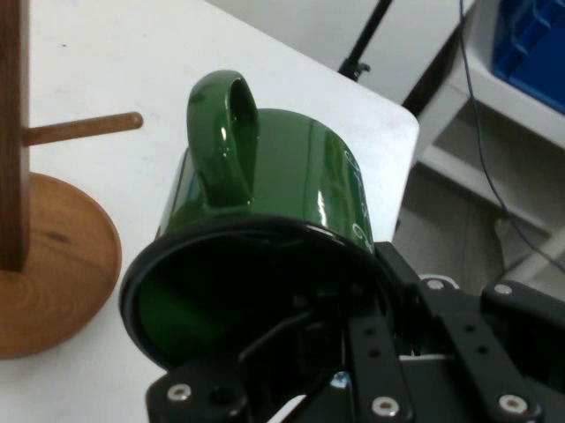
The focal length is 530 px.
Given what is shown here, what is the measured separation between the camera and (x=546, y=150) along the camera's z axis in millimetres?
1470

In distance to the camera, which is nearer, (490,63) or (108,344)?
(108,344)

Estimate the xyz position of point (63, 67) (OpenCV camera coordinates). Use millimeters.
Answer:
(-209, -137, 512)

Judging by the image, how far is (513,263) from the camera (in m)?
1.402

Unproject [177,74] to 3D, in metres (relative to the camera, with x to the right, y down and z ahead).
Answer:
(-0.112, -0.144, 0.565)

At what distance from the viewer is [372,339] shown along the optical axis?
0.121 metres

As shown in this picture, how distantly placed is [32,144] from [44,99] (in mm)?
229

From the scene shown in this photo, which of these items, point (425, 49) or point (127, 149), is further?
point (425, 49)

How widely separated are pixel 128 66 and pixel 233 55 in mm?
129

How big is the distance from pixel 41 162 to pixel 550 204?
1.220 m

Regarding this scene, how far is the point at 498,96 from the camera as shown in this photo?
40.65 inches

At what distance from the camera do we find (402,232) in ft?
4.669

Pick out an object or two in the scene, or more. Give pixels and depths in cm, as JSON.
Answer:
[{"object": "tree", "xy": [80, 128], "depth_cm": 27.2}, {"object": "mug", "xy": [266, 195], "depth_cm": 15.1}]

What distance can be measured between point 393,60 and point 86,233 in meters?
0.801

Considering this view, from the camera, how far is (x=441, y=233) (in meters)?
1.477

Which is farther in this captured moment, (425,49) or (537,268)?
(537,268)

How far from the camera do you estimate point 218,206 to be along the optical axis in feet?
0.474

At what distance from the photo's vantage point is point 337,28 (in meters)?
1.042
